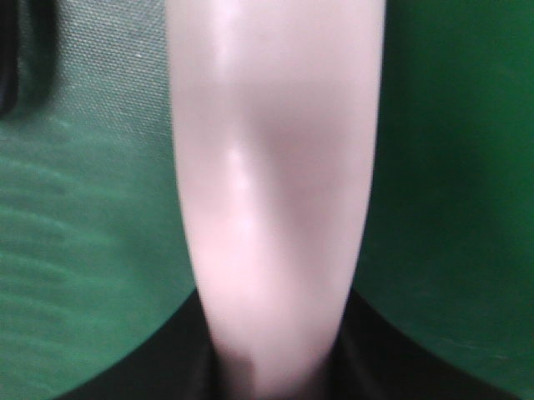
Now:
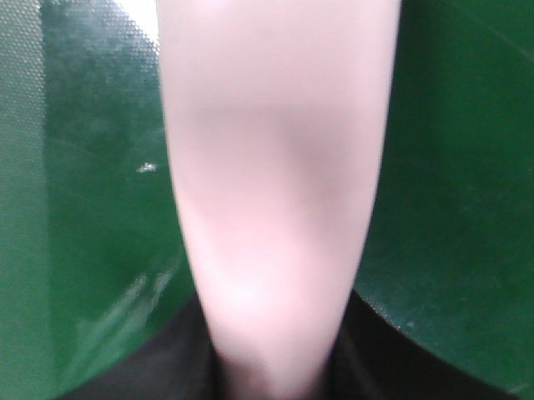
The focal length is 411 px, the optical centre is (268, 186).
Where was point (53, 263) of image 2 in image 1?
hidden
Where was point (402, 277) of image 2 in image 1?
[499, 291]
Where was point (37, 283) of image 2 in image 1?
hidden
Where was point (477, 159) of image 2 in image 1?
out of view
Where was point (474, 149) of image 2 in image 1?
out of view
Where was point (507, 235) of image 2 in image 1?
out of view
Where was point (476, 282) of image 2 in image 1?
out of view
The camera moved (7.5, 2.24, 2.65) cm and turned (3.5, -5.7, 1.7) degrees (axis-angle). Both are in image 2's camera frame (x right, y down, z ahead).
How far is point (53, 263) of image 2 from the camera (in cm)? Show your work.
In image 1: hidden, so can't triangulate
Depth ≈ 14.7 cm
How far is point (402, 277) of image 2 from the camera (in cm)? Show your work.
In image 1: (499, 291)
Lens distortion: small
With the camera's turn undone = (499, 291) rotated by (-3.5, 5.7, -1.7) degrees = (565, 318)
Parallax in x = 565 - 402 = 163 px
Pixels from centre = 565 - 268 = 297 px
Depth = (focal length · move right - pixels from centre · move ahead) / parallax = (411 · 7.5 - 297 · 2.65) / 163 = (3082.5 - 787.05) / 163 = 2295.45 / 163 = 14.1 cm
